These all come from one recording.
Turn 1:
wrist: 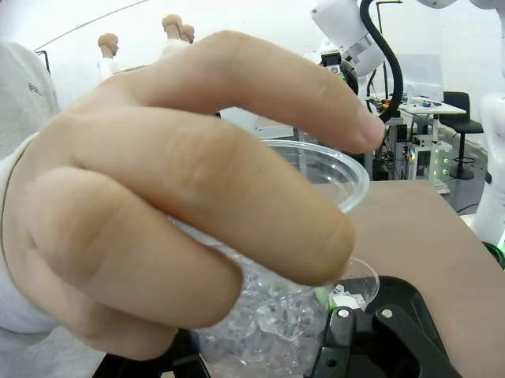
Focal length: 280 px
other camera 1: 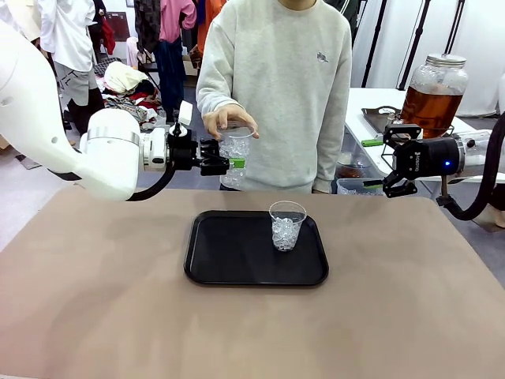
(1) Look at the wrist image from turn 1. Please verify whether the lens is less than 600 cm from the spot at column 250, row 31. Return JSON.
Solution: {"estimate": true}
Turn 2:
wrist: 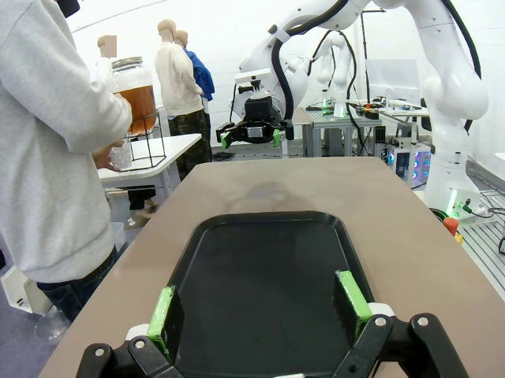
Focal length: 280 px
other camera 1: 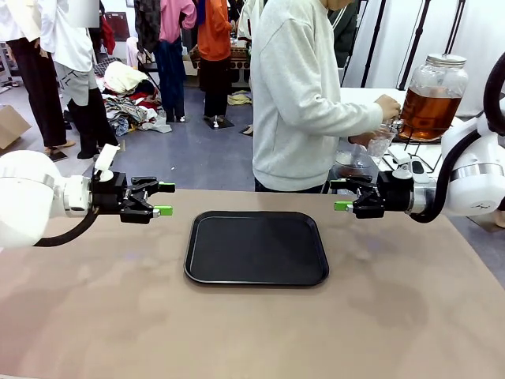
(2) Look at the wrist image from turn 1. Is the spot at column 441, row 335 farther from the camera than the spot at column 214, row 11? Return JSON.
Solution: {"estimate": false}
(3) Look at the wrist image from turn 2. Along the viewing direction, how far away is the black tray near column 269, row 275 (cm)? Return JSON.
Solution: {"estimate_cm": 40}
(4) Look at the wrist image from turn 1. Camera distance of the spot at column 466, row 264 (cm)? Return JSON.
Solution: {"estimate_cm": 42}
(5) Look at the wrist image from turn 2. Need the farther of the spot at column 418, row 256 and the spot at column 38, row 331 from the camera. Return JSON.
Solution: {"estimate": "spot at column 38, row 331"}
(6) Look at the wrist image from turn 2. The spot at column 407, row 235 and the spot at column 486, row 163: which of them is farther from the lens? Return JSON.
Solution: {"estimate": "spot at column 486, row 163"}
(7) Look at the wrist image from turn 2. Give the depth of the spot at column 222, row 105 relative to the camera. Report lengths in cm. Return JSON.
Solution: {"estimate_cm": 386}
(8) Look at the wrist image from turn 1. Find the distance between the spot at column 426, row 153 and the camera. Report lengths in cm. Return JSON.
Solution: {"estimate_cm": 226}
